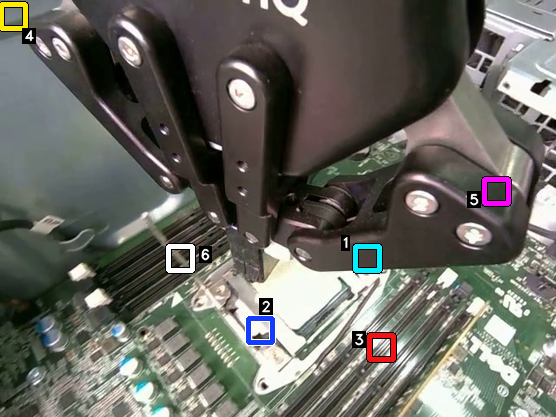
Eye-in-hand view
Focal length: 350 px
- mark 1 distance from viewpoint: 10 centimeters.
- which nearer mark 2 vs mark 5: Mark 5.
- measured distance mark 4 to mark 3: 21 centimeters.
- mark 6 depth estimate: 21 centimeters.
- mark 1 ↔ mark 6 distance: 14 centimeters.
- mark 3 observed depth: 18 centimeters.
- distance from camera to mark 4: 11 centimeters.
